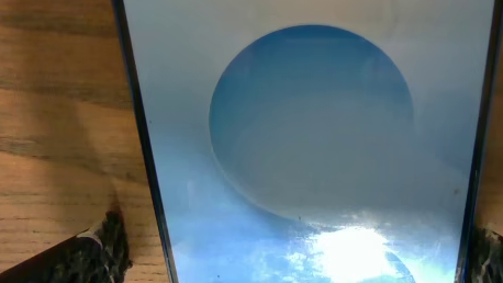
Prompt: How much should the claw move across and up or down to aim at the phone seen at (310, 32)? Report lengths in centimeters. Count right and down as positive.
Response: [0.4, -5.6]

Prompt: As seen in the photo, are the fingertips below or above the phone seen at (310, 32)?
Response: below

